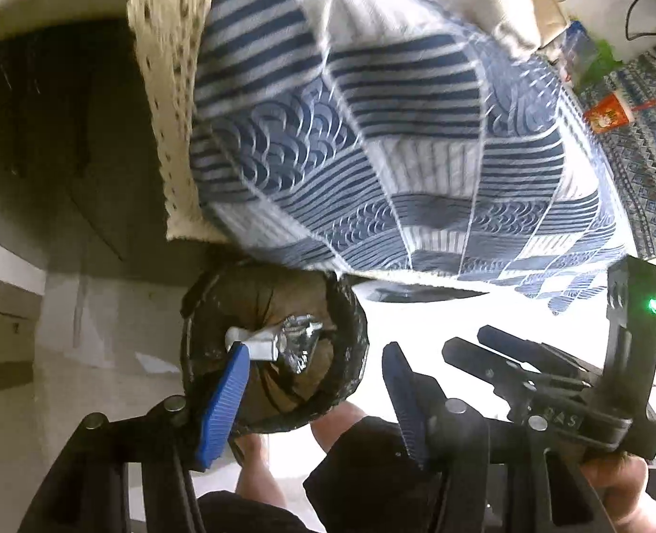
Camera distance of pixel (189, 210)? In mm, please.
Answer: Depth: 278 millimetres.
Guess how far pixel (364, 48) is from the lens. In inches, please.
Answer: It's about 3.8 inches away.
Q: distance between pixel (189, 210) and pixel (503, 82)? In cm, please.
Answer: 29.1 centimetres or so.
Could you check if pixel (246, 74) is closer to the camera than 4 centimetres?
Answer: Nope
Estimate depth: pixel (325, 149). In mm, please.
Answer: The camera is 162 millimetres from pixel (325, 149).
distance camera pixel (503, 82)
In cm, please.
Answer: About 11.1 centimetres.
